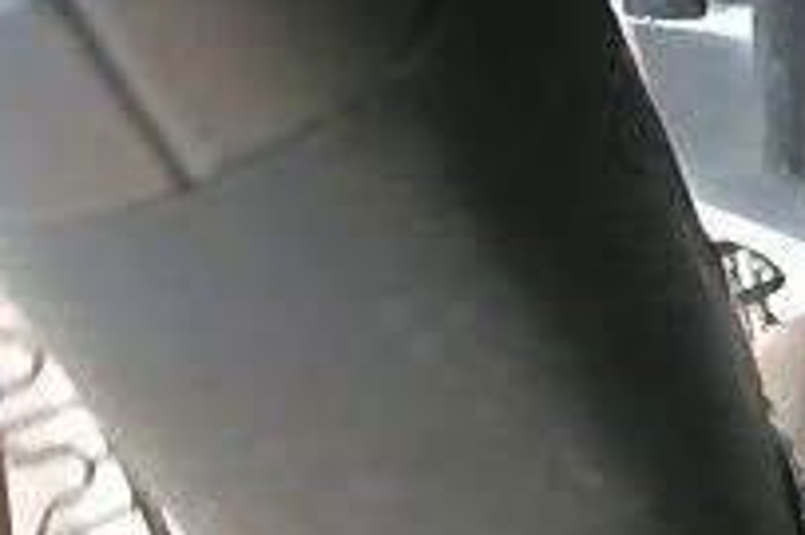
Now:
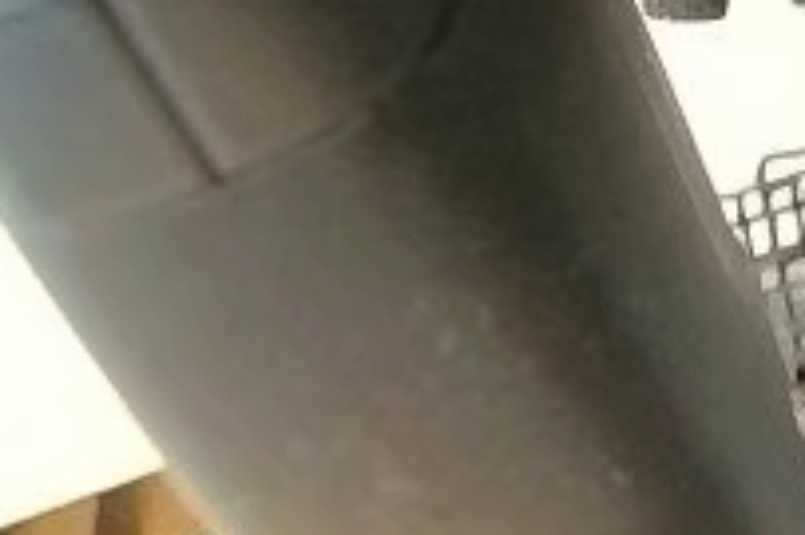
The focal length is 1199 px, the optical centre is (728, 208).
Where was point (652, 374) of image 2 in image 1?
on the gripper
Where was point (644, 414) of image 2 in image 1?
on the gripper
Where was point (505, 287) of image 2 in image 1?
on the gripper
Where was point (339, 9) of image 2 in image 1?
on the gripper
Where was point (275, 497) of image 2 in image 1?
on the gripper
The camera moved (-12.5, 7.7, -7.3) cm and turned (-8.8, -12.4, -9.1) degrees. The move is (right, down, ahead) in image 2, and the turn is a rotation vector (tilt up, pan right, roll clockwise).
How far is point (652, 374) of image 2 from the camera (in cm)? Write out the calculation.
Match in image 1: it moves with the camera, so can't triangulate
Depth ≈ 6.7 cm
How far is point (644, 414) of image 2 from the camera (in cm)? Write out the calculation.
Match in image 1: it moves with the camera, so can't triangulate
Depth ≈ 6.7 cm
